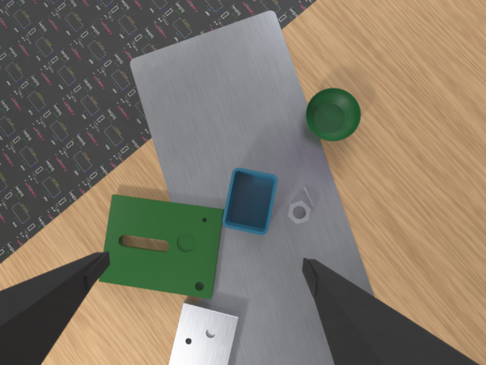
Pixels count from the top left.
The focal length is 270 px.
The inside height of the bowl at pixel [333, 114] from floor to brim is 21 mm.
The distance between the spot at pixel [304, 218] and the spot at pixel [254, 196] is 86 mm.
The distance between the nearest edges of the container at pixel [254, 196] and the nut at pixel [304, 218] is 28 mm.
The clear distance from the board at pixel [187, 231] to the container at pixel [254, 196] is 6 mm.
